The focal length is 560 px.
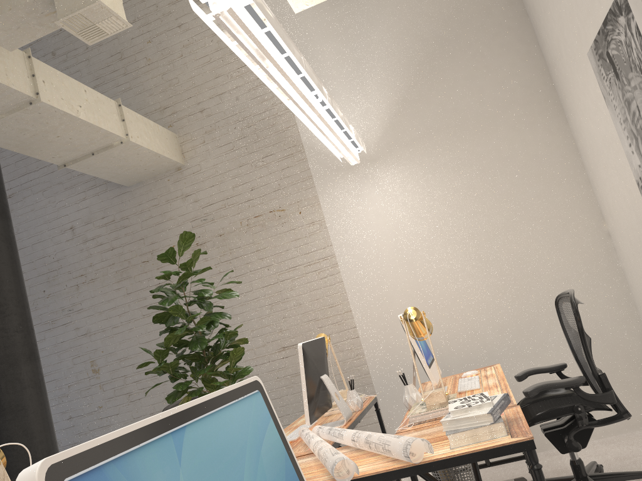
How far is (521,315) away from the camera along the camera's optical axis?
4111mm

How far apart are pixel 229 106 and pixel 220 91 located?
0.17 meters

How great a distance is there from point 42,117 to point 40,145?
1.36 ft

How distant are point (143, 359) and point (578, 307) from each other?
3.58 metres

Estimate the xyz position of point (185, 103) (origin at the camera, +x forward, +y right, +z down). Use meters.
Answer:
(4.97, -1.21, -1.30)

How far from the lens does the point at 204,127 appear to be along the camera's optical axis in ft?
16.1

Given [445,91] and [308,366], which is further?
[445,91]

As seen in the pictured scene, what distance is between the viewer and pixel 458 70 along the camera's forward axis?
437cm

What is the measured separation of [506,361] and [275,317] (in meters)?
1.84

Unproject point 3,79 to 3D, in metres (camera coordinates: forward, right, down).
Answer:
(3.01, -1.72, -0.92)

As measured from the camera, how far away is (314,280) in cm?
454

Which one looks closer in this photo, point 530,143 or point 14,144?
point 14,144

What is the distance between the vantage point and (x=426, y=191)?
4.36 m

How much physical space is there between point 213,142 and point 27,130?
1.62 m

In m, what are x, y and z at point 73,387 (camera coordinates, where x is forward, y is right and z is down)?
(5.05, -2.25, 1.26)

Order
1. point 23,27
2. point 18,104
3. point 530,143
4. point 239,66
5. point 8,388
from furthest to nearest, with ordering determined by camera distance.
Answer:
point 239,66
point 530,143
point 8,388
point 18,104
point 23,27

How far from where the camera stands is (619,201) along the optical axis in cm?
354

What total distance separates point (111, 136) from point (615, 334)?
386 cm

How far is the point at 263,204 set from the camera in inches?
185

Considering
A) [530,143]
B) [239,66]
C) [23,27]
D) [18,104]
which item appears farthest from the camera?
[239,66]

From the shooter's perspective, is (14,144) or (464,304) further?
(464,304)

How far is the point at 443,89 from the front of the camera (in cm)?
439

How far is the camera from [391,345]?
4342 millimetres
